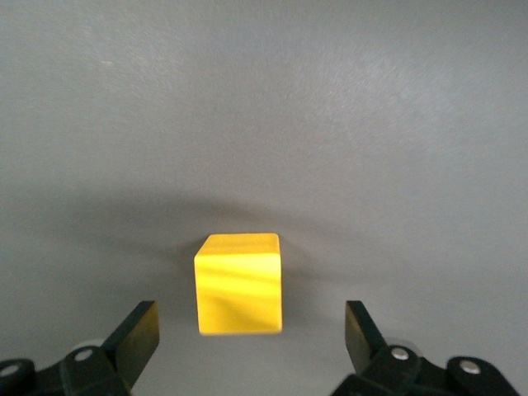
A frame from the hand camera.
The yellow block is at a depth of 0.18 m.
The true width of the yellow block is 0.05 m.
